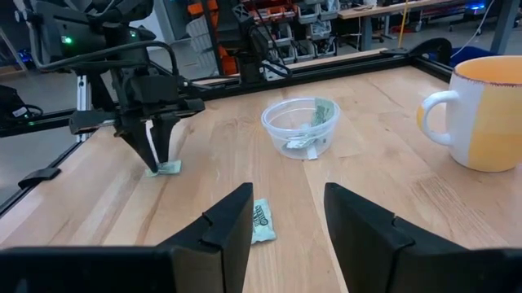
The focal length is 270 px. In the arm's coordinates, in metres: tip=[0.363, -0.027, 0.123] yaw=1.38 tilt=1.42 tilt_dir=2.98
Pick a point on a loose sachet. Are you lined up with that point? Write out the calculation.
Loose sachet: at (261, 221)
Where the gripper would land if lowered straight down: below the picture
Error right in the picture ≈ -0.034 m
Error up in the picture ≈ 0.117 m
Picture right, in the arm's axes = (cos(yaw), sin(yaw)) = (cos(1.38), sin(1.38)) = (0.190, 0.982)
Picture up, in the arm's axes = (-sin(yaw), cos(yaw)) = (-0.982, 0.190)
Move = error right × picture right + error up × picture up = -0.034 × (0.190, 0.982) + 0.117 × (-0.982, 0.190) = (-0.121, -0.011) m
Target = tip + move = (0.363, -0.027) + (-0.121, -0.011) = (0.242, -0.038) m
Distance to move = √((-0.121)² + (-0.011)²) = 0.121 m
Lined up (within 0.02 m)? 0.121 ≥ 0.02, so no
